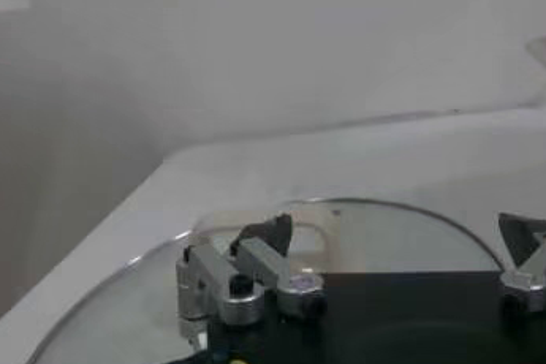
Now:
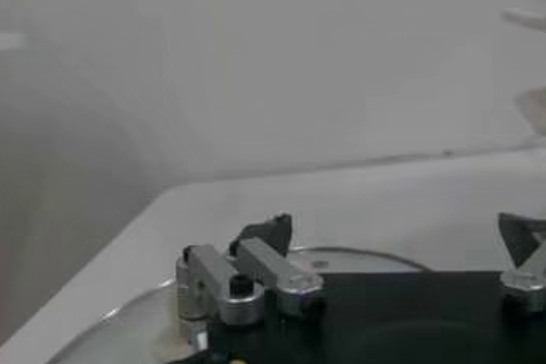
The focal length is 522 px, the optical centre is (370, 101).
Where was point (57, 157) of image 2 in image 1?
[67, 121]
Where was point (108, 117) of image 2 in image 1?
[116, 80]
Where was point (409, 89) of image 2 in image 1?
[415, 48]
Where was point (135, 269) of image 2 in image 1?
[150, 223]
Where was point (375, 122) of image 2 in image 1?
[382, 82]
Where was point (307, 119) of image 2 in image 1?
[314, 79]
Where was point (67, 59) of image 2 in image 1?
[73, 22]
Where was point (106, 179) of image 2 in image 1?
[116, 142]
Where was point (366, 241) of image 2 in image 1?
[376, 193]
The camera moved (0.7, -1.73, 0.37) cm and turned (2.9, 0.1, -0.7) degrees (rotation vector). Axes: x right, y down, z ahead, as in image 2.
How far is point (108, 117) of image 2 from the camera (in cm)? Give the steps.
Same point in image 1: (116, 80)
Lens distortion: small
Corrected for the turn = (116, 80) rotated by (-2.9, -0.1, 0.7) degrees = (115, 103)
Parallax in y = 103 - 117 = -14 px
Pixels from centre = 103 - 101 = 2 px
Depth = (focal length × move down - pixels from centre × move ahead) / parallax = (522 × (-1.73) - 2 × 0.37) / (-14) = (-903.06 - 0.74) / (-14) = -903.8 / (-14) = 64.6 cm
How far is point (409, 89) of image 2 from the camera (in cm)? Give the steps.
Same point in image 1: (415, 48)
Lens distortion: small
Corrected for the turn = (415, 48) rotated by (-2.9, -0.1, 0.7) degrees = (414, 75)
Parallax in y = 75 - 89 = -14 px
Pixels from centre = 75 - 101 = -26 px
Depth = (focal length × move down - pixels from centre × move ahead) / parallax = (522 × (-1.73) - (-26) × 0.37) / (-14) = (-903.06 - (-9.62)) / (-14) = -893.44 / (-14) = 63.8 cm
